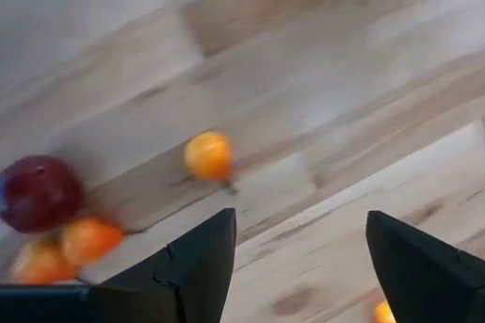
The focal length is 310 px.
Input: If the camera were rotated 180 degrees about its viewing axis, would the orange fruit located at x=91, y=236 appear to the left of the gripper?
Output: No.
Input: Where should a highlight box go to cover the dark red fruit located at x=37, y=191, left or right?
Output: Left.
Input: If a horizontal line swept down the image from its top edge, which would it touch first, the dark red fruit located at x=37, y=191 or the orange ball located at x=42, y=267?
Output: The dark red fruit.
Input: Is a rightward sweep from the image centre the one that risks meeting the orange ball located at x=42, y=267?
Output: No.
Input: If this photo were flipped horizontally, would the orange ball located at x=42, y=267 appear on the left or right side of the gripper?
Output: Right.
